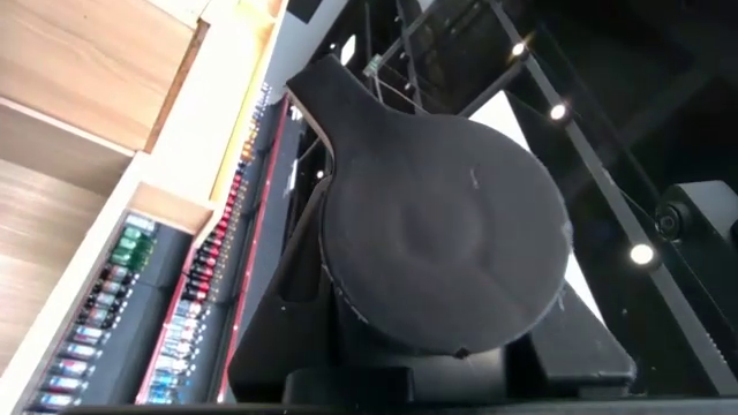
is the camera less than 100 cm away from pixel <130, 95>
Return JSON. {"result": true}
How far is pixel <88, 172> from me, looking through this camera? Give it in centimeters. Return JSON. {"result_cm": 76}
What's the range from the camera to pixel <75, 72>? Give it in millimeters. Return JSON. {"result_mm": 624}
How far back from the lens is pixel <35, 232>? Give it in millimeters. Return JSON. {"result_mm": 694}
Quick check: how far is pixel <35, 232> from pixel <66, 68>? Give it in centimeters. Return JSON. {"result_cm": 31}
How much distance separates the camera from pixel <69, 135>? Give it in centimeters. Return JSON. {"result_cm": 70}
